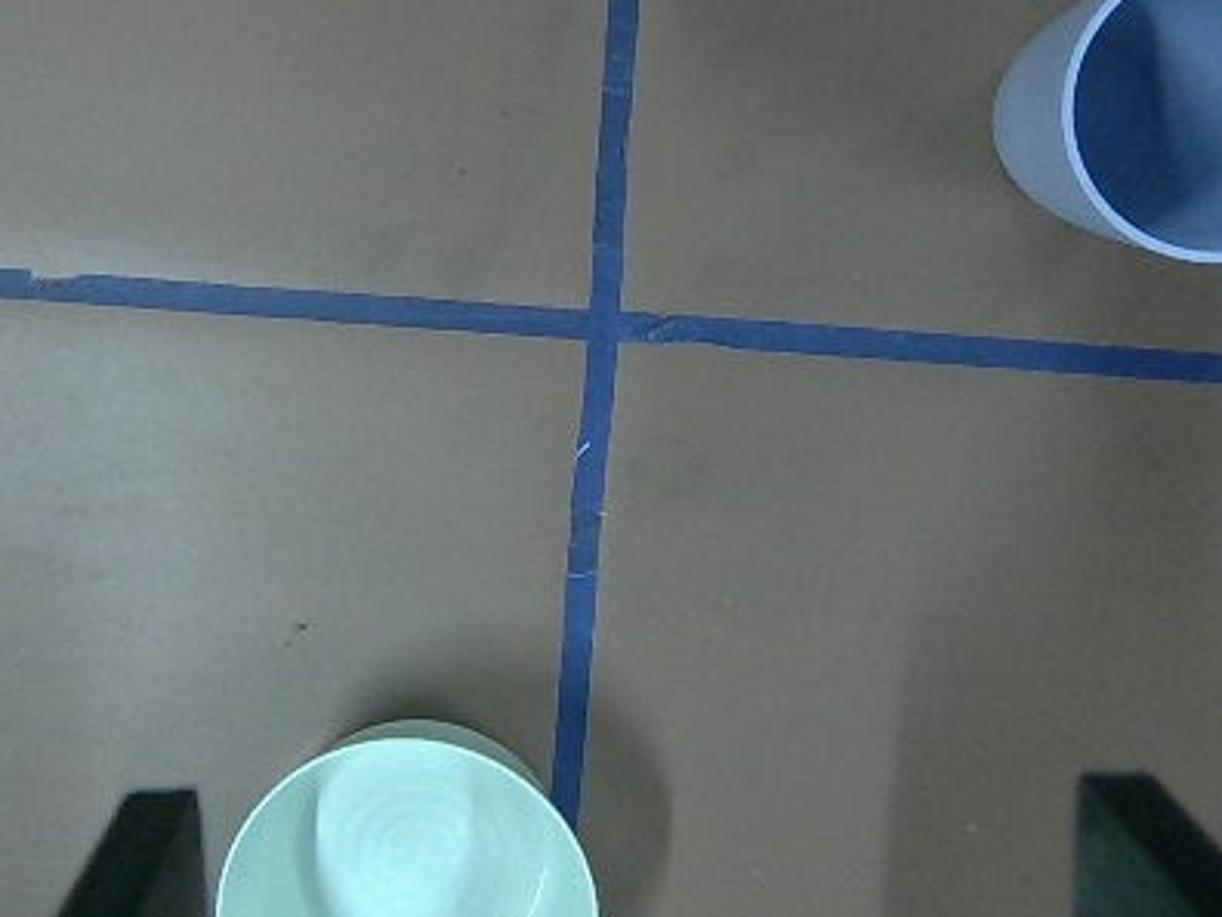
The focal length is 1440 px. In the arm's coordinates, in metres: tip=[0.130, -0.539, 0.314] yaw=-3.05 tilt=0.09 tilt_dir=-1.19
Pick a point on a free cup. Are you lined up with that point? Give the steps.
Free cup: at (1192, 112)
Where the gripper would land: (589, 444)
Gap right in the image ≈ 0.186 m
Gap up in the image ≈ 0.103 m
Image right, in the arm's axes = (cos(yaw), sin(yaw)) = (cos(-3.05), sin(-3.05)) = (-0.996, -0.091)
Image up, in the arm's axes = (-sin(yaw), cos(yaw)) = (0.091, -0.996)
Move = gap right × image right + gap up × image up = 0.186 × (-0.996, -0.091) + 0.103 × (0.091, -0.996) = (-0.176, -0.120) m
Target = tip + move = (0.130, -0.539) + (-0.176, -0.120) = (-0.046, -0.659) m
Distance to move = √((-0.176)² + (-0.120)²) = 0.213 m
Lined up (within 0.02 m)? 0.213 ≥ 0.02, so no
